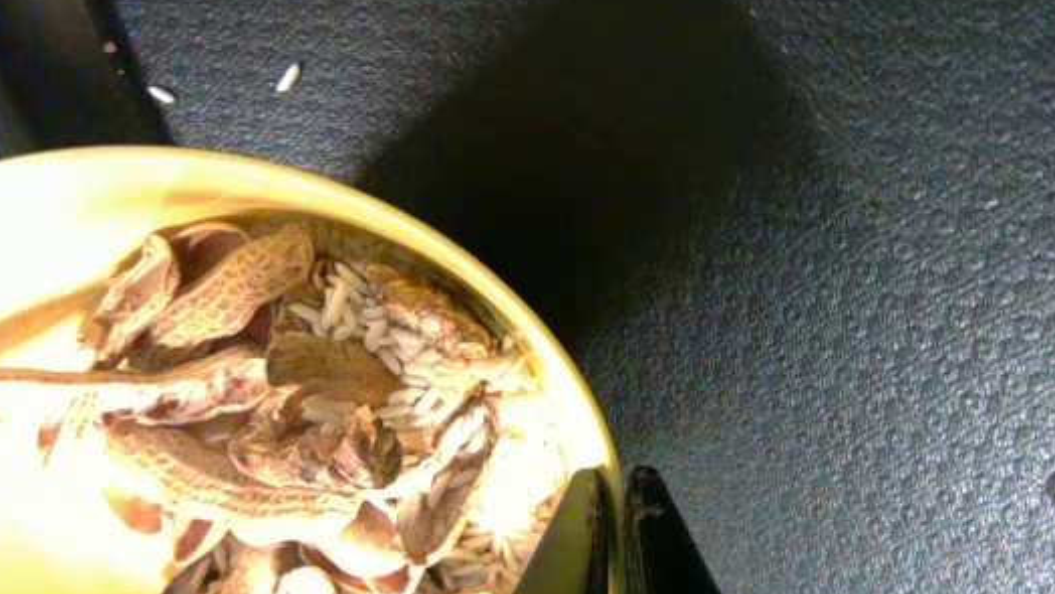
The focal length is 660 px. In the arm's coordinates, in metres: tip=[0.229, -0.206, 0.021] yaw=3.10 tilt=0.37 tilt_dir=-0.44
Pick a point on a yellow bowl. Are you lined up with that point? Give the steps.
Yellow bowl: pixel (53, 520)
Going straight down, the gripper lands at: (676, 402)
Error right in the picture ≈ -0.095 m
Error up in the picture ≈ -0.014 m
Picture right, in the arm's axes = (cos(yaw), sin(yaw)) = (cos(3.10), sin(3.10)) = (-0.999, 0.042)
Picture up, in the arm's axes = (-sin(yaw), cos(yaw)) = (-0.042, -0.999)
Move = error right * picture right + error up * picture up = -0.095 * (-0.999, 0.042) + (-0.014) * (-0.042, -0.999) = (0.095, 0.010) m
New position = tip + move = (0.229, -0.206) + (0.095, 0.010) = (0.324, -0.196) m
Distance to move = sqrt(0.095^2 + 0.010^2) = 0.096 m
Lined up (within 0.02 m)? 0.096 >= 0.02, so no
